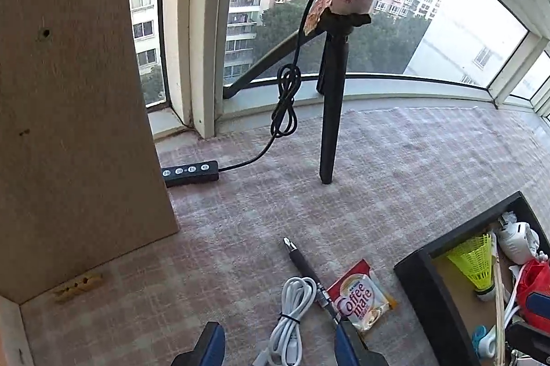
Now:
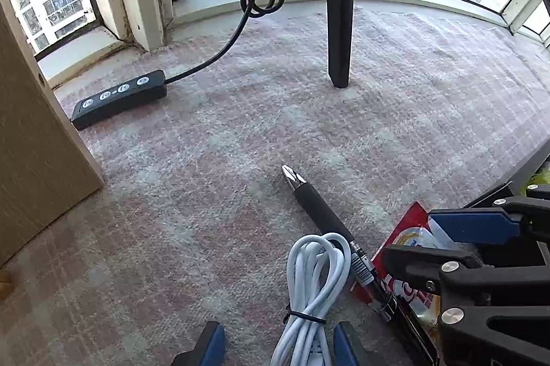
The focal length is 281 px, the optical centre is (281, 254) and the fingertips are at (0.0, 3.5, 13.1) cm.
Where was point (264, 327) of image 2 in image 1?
[267, 320]
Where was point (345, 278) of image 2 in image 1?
[312, 301]
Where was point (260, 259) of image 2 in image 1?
[268, 285]
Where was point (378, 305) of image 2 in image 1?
[331, 317]
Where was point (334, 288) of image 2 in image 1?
[306, 305]
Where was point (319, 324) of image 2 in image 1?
[296, 323]
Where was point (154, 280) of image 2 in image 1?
[208, 289]
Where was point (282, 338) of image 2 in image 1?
[276, 327]
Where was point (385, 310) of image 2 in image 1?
[335, 320]
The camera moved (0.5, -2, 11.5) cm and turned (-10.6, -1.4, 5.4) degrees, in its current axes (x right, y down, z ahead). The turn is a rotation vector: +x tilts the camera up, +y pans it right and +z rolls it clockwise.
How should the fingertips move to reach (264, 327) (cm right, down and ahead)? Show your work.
Same point in image 1: (267, 320)
Lens distortion: small
Without the rotation = (267, 320) rotated by (10.6, 1.4, -5.4) degrees = (278, 268)
Disparity in y = 268 - 327 = -59 px
Pixels from centre = 268 - 254 = 14 px
Depth = (focal length * move down - pixels from centre * move ahead) / disparity = (281 * (-2) - 14 * 11.5) / (-59) = (-562 - 161) / (-59) = -723 / (-59) = 12.3 cm
Right of the camera = (x - centre x) * depth / focal length = (264 - 281) * 12.3 / 281 = -0.7 cm
Down from the camera = (y - centre y) * depth / focal length = (327 - 254) * 12.3 / 281 = 3.2 cm
From the fingertips = (right, down, depth) - fingertips = (-0.7, 3.2, 12.3) - (0.0, 3.5, 13.1) = (-0.7, -0.3, -0.8) cm
Is that point where the fingertips would close? yes
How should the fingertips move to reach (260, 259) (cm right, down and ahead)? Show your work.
Same point in image 1: (268, 285)
Lens distortion: small
Without the rotation = (268, 285) rotated by (10.6, 1.4, -5.4) degrees = (275, 234)
Disparity in y = 234 - 259 = -25 px
Pixels from centre = 234 - 254 = -20 px
Depth = (focal length * move down - pixels from centre * move ahead) / disparity = (281 * (-2) - (-20) * 11.5) / (-25) = (-562 - (-230)) / (-25) = -332 / (-25) = 13.3 cm
Right of the camera = (x - centre x) * depth / focal length = (260 - 281) * 13.3 / 281 = -1.0 cm
Down from the camera = (y - centre y) * depth / focal length = (259 - 254) * 13.3 / 281 = 0.2 cm
From the fingertips = (right, down, depth) - fingertips = (-1.0, 0.2, 13.3) - (0.0, 3.5, 13.1) = (-1.0, -3.3, 0.2) cm
Is that point where the fingertips would close? no
